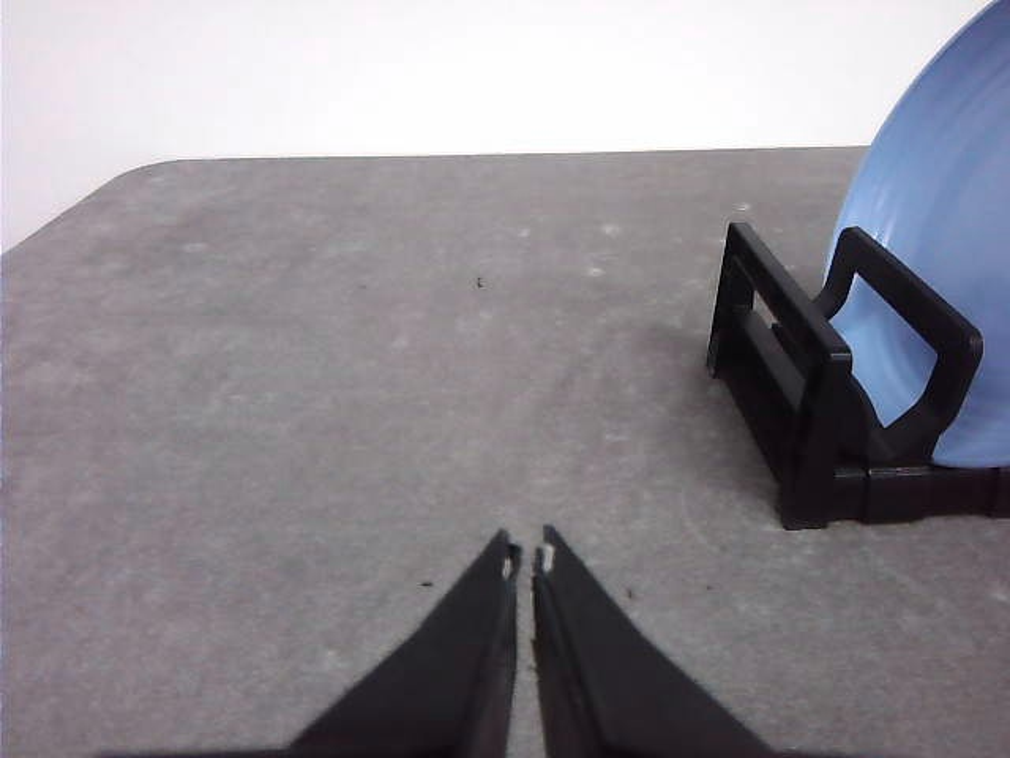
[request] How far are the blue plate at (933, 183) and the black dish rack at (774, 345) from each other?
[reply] roughly 12.4 cm
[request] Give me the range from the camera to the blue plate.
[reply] roughly 34.9 cm
